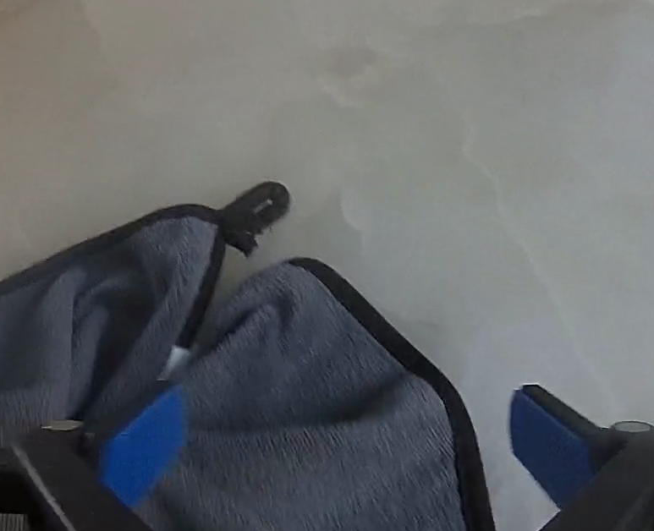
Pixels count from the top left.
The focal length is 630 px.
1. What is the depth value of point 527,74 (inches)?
12.8 inches
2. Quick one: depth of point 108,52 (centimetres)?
47.0 centimetres
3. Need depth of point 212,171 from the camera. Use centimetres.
33.9 centimetres
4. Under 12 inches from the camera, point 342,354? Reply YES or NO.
YES
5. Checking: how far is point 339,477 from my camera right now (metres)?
0.207 metres
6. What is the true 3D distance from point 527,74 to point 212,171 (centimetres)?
18.2 centimetres
